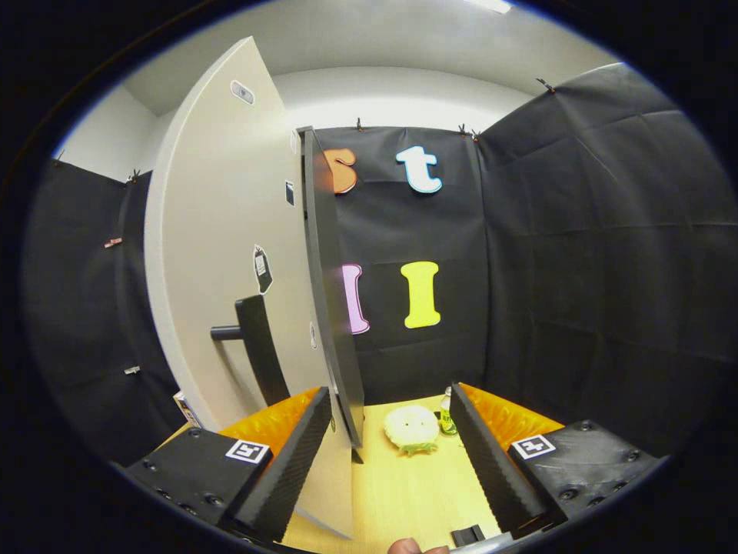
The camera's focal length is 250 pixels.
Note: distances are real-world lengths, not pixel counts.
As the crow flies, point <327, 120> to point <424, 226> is 30.0 inches.
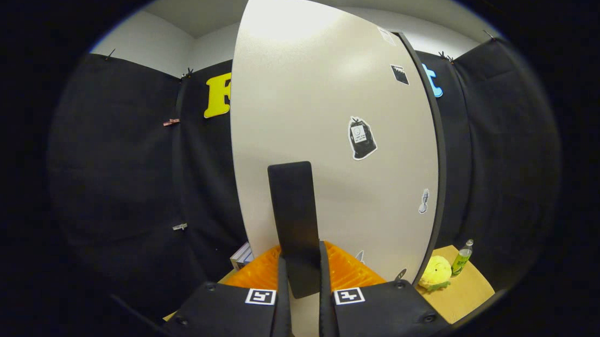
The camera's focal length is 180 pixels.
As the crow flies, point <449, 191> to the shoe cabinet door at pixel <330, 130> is 43.4 inches.
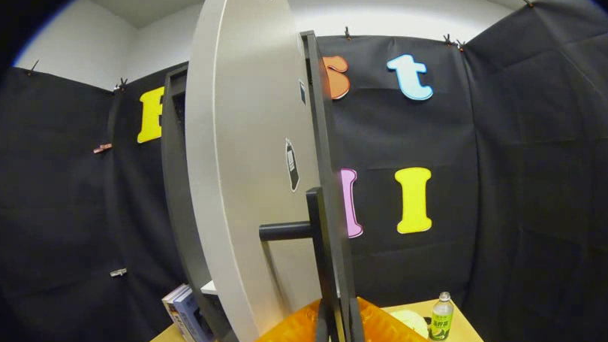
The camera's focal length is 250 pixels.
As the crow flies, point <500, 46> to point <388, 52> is 20.8 inches.
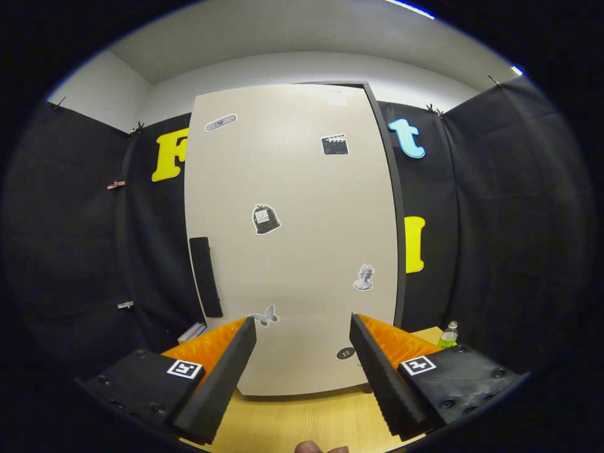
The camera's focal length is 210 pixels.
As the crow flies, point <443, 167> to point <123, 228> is 68.1 inches.
